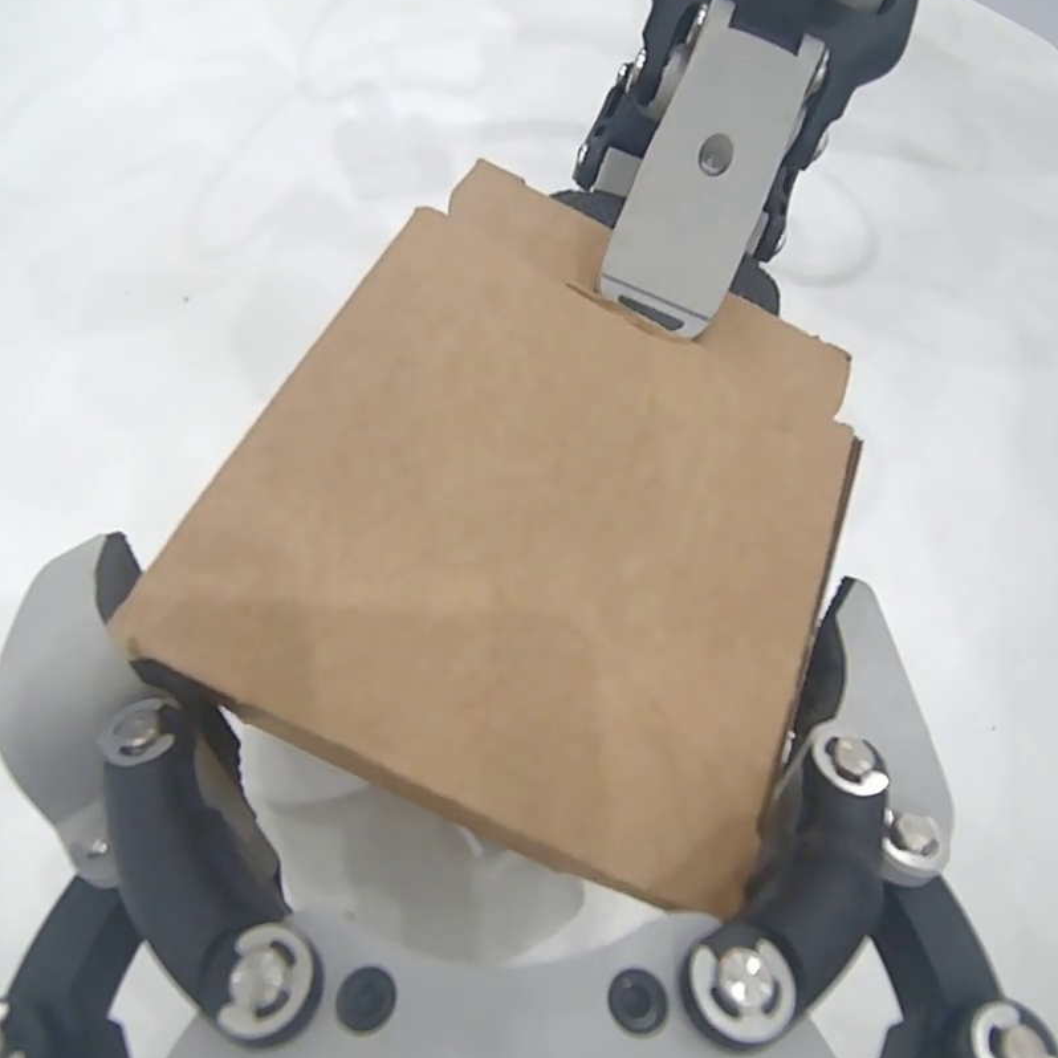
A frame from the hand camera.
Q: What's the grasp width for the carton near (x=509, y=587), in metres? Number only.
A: 0.097
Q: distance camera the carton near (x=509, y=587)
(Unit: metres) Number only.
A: 0.099
